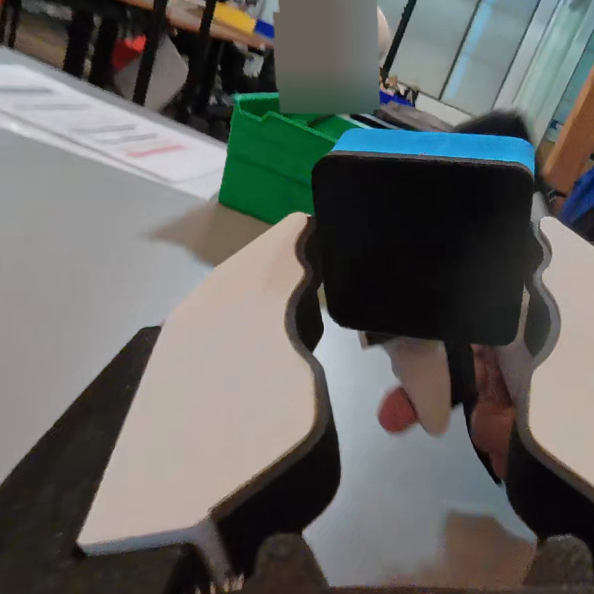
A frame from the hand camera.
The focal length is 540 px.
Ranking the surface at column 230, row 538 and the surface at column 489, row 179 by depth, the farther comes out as the surface at column 489, row 179.
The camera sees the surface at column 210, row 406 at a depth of 8 centimeters.
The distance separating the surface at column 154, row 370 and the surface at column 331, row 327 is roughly 31 centimeters.
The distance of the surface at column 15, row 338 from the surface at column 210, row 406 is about 24 centimeters.
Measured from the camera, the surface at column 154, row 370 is 9 centimeters away.
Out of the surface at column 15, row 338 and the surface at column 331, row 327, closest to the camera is the surface at column 15, row 338.
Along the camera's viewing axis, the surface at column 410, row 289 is 13 centimeters out.
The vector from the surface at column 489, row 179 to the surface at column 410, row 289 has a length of 3 centimeters.
